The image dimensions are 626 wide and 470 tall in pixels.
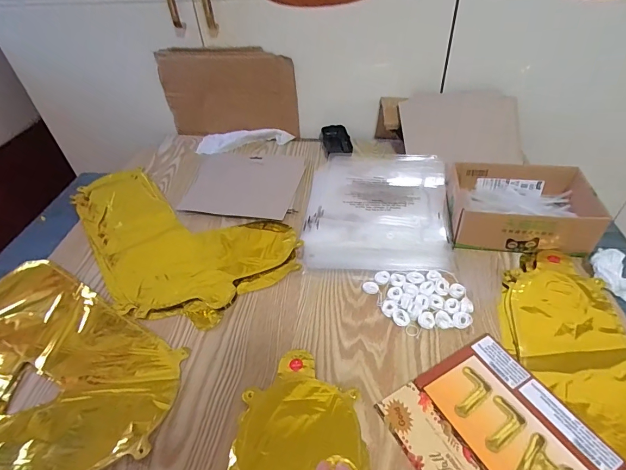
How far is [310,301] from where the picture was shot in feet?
1.59

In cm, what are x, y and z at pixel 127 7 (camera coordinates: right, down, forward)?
(-63.2, -77.5, 124.9)

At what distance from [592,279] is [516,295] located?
0.10 meters

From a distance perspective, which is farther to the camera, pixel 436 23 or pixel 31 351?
pixel 436 23

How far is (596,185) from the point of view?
0.86 metres

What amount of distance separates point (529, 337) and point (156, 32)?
1495 millimetres

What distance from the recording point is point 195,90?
0.80 metres

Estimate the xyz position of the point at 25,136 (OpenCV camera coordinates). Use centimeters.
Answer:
(-75.0, -25.7, 95.4)

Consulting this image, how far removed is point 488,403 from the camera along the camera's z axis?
0.37m

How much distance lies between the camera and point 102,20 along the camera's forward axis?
1.20m

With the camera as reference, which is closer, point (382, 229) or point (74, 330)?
point (74, 330)

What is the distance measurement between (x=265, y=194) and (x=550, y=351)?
1.564 feet

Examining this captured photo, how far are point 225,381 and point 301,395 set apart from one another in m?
0.09

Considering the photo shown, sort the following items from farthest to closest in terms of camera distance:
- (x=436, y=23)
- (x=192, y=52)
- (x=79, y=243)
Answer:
(x=192, y=52)
(x=436, y=23)
(x=79, y=243)

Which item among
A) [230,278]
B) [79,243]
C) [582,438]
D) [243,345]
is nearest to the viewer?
[582,438]

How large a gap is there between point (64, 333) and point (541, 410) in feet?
1.82

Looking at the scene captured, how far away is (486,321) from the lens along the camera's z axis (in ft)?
1.46

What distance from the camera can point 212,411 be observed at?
0.38 meters

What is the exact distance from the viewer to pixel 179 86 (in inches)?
31.01

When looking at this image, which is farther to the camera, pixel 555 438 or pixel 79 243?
pixel 79 243

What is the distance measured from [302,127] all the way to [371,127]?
0.500 ft

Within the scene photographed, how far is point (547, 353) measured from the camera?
16.01 inches

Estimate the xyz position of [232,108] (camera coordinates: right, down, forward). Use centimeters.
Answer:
(-18.0, -28.3, 81.9)
